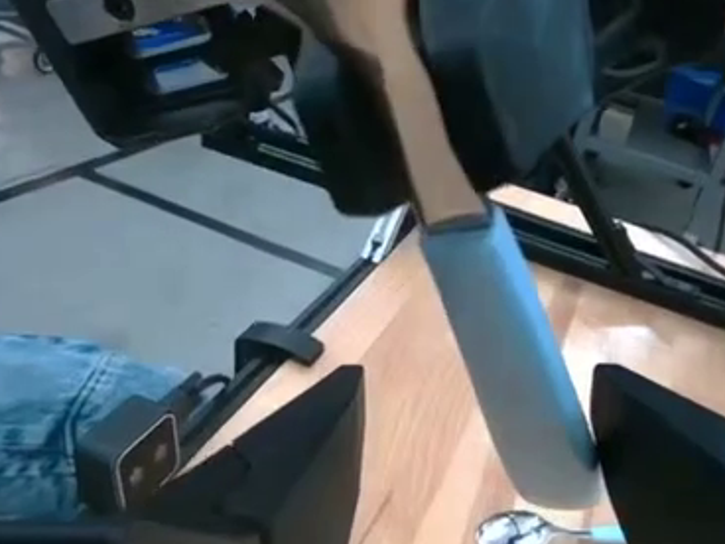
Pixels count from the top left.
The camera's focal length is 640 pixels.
Would pulling the matte blue handle located at x=566, y=485 to the left bring it closer to the centre of the photo?
yes

Rebuilding this photo as paper cutout layers, should the silverware located at x=515, y=533 be placed in front of the matte blue handle located at x=566, y=485?
no

If the camera moved only as far as the matte blue handle located at x=566, y=485 is away, would it still fall short of the silverware located at x=515, y=533?
yes

On which side should I place a label so it sits over the silverware located at x=515, y=533, left or right?
right

